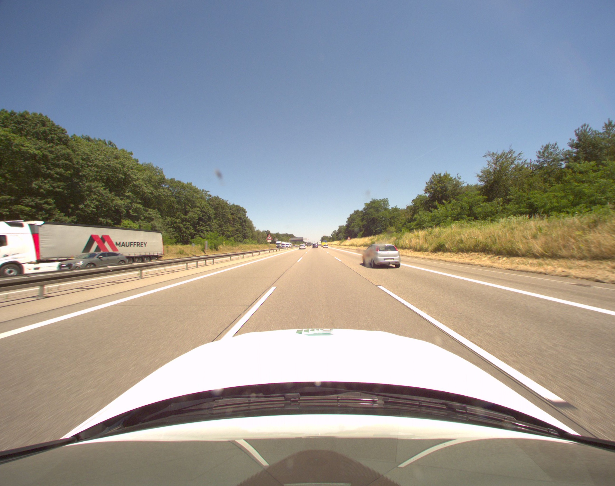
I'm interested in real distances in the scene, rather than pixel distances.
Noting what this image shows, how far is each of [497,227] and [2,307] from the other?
2522 centimetres

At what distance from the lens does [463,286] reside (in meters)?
7.70

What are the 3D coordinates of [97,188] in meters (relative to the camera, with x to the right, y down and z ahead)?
(-41.82, -10.32, 44.96)

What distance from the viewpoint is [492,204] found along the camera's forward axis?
3525 centimetres

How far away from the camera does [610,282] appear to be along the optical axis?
25.3ft

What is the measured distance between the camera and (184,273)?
41.1ft

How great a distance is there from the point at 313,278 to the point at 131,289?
6.66m

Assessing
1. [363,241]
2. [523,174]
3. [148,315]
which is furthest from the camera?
[363,241]

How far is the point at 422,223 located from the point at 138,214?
202ft

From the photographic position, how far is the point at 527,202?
2933 cm

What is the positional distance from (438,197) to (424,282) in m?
55.5

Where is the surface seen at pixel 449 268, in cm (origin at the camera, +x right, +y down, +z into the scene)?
(791, 149, 1317)

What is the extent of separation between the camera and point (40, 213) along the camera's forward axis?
36.0 m

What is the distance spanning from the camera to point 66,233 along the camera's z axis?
61.2ft

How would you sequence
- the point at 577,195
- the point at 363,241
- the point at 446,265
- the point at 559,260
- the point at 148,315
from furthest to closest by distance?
1. the point at 363,241
2. the point at 577,195
3. the point at 446,265
4. the point at 559,260
5. the point at 148,315

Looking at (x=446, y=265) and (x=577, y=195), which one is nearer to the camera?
(x=446, y=265)

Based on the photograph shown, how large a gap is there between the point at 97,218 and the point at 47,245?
3631 centimetres

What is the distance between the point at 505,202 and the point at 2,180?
8359 cm

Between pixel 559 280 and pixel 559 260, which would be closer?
pixel 559 280

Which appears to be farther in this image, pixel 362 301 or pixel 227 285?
pixel 227 285

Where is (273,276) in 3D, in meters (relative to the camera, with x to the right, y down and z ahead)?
(-1.82, 1.62, 10.91)

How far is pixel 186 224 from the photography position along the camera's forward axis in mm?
73645

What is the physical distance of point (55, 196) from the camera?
38626 millimetres
